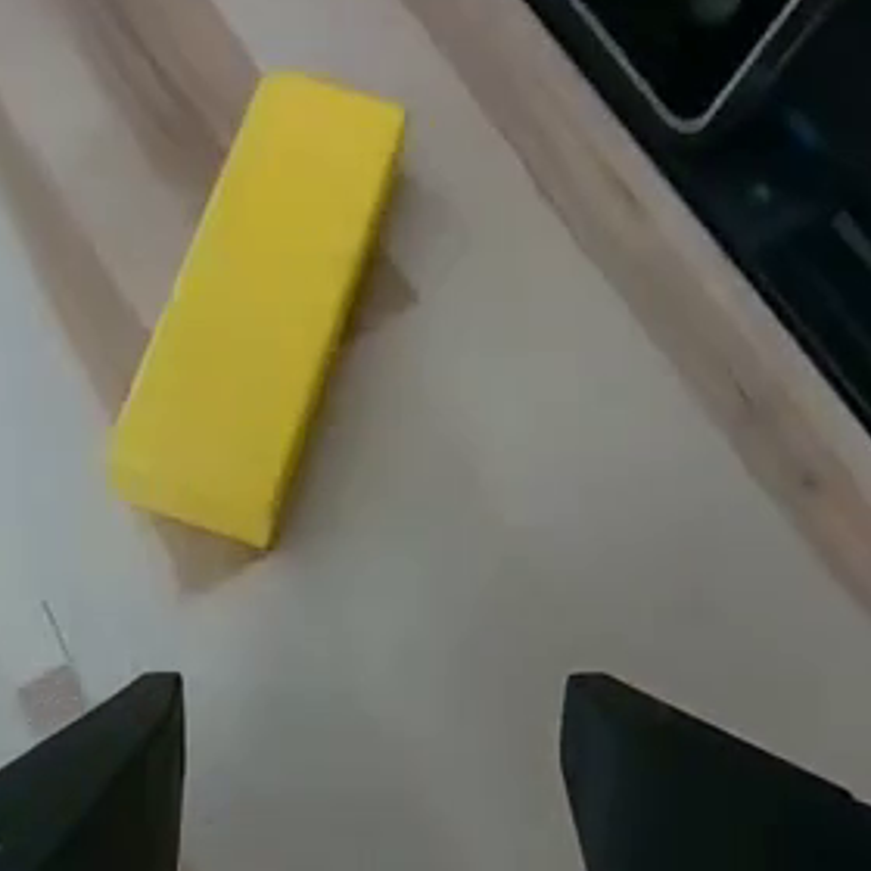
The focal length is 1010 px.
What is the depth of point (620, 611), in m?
0.155
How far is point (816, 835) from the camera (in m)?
0.069
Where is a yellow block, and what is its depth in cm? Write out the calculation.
Location: (256, 303)
Edges: (177, 274), (347, 335)
Size in the image = √((347 - 177)² + (335 - 274)²) = 181 px
Physical size ≈ 2.7 cm
Depth = focal length · physical size / size in the image = 1010 · 2.7 / 181 = 15.1 cm
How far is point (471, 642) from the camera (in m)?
0.152
